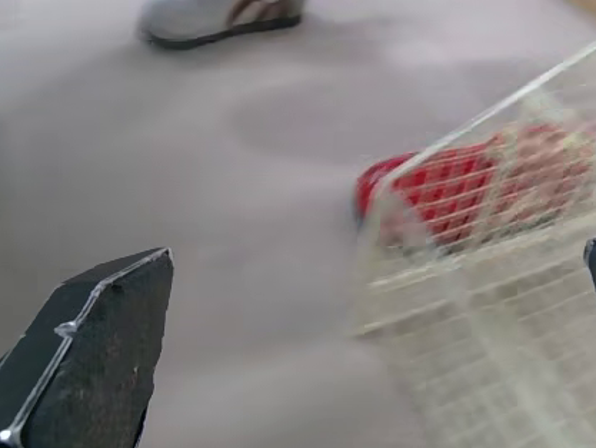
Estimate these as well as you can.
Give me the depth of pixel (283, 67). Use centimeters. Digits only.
48.7
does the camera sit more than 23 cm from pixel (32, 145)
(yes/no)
Yes
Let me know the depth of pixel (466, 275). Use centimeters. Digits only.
33.1
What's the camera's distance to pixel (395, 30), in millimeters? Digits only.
544
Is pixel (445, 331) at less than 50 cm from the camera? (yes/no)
Yes
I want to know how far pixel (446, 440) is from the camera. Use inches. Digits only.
10.5
